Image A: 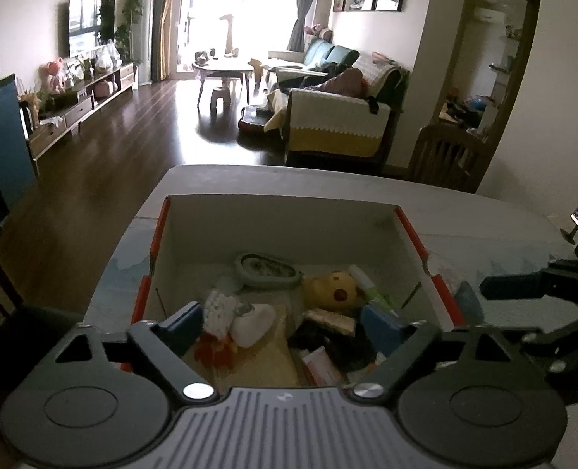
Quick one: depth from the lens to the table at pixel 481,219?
58.6 centimetres
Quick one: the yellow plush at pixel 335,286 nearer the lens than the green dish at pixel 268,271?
yes
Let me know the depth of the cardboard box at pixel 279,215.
34.1 centimetres
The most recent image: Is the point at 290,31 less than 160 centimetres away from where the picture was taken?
no
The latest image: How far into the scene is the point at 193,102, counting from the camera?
312.6 centimetres
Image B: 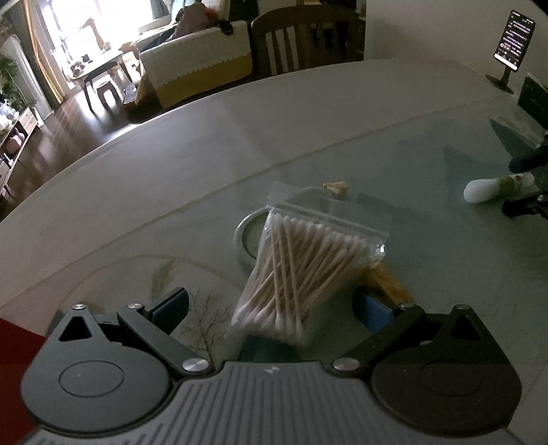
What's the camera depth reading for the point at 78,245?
20.5 centimetres
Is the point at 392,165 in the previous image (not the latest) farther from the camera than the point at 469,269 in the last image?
yes
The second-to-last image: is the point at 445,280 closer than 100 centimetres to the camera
yes
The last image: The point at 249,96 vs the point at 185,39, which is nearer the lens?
the point at 249,96
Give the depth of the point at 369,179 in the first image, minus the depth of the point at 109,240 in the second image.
41.3 centimetres
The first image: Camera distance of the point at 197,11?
335.3 centimetres
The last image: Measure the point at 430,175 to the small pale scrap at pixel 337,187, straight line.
9.8 centimetres
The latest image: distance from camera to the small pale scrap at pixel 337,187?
19.8 centimetres
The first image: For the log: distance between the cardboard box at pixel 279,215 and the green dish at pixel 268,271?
7.0 centimetres
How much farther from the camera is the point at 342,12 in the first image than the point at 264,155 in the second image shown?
274.1 centimetres
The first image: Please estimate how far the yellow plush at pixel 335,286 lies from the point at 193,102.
349.6 centimetres
